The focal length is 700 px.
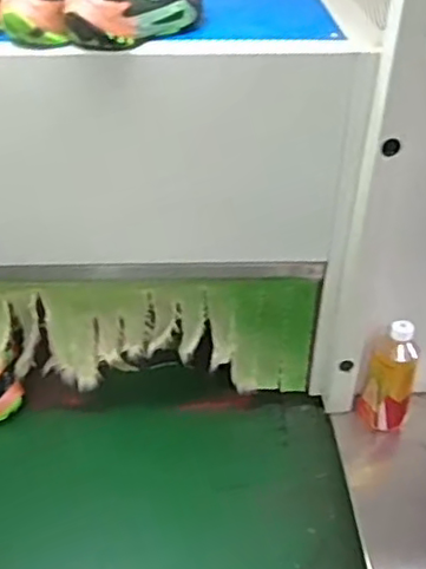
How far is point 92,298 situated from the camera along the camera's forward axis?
101.7 centimetres

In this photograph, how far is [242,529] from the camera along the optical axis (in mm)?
969

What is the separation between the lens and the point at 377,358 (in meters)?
1.009

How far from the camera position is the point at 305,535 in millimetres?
942

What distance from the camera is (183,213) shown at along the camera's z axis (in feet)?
3.139

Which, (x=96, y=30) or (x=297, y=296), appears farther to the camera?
(x=297, y=296)

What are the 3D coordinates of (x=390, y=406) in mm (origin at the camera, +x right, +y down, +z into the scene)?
(264, 185, 1039)

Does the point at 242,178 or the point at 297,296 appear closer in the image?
the point at 242,178

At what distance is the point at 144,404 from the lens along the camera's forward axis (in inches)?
45.60

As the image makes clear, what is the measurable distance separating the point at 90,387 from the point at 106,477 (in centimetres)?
14.0

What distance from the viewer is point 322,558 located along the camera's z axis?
2.989 ft

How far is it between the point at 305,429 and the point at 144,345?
285 mm

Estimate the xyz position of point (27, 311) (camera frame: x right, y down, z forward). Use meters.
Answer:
(-0.270, 0.041, 1.014)

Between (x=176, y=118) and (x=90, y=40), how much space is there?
0.480ft

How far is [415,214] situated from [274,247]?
0.637 ft

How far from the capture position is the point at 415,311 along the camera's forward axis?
105.0 cm

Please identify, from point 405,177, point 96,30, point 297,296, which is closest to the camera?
point 96,30

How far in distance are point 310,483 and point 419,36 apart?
605 millimetres

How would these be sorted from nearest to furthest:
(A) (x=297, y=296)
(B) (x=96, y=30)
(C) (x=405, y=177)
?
(B) (x=96, y=30) → (C) (x=405, y=177) → (A) (x=297, y=296)

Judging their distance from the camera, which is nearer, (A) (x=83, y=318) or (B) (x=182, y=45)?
(B) (x=182, y=45)

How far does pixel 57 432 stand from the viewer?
1089 millimetres

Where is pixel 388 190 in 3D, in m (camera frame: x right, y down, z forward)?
(0.225, -0.117, 0.912)

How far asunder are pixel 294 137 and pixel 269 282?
0.215 metres
